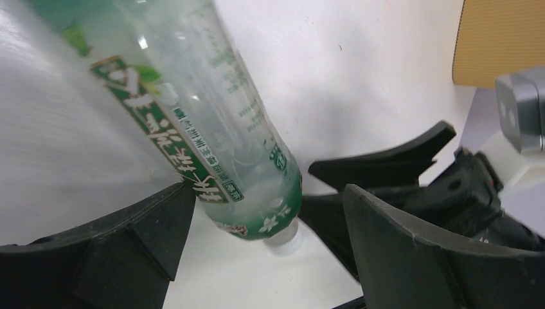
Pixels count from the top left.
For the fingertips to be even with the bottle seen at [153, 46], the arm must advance 0.012m.
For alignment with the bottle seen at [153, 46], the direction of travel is left.
